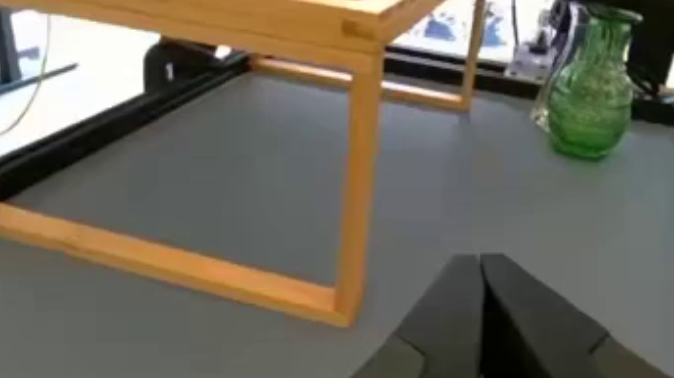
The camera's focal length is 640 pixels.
the squat green vase at x=590, y=94 how wide
(in cm) Round it. Format: JSON
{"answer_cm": 7}
The length of the squat green vase at x=590, y=94 is what, in cm? Round it. Format: JSON
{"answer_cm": 14}
From this vantage point, how far off is the squat green vase at x=590, y=94, in cm? Round it. Format: JSON
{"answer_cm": 56}
